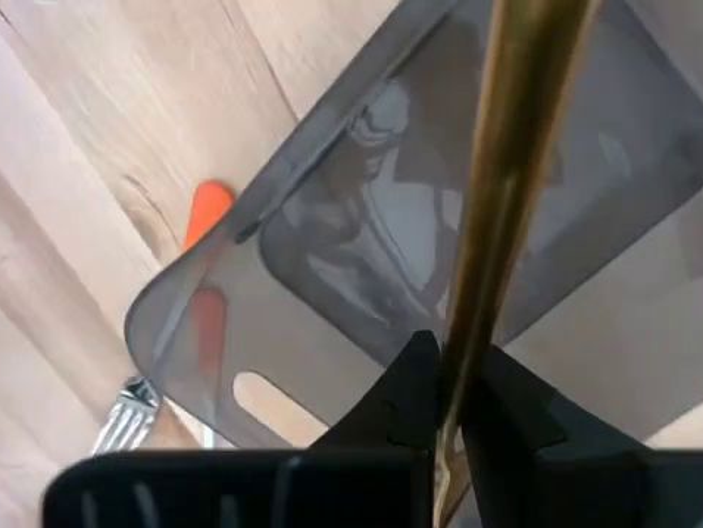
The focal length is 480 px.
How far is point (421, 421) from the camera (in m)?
0.065
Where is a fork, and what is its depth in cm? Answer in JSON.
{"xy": [134, 411], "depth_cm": 24.9}
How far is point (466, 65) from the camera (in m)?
0.177
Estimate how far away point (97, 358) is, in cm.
24.1
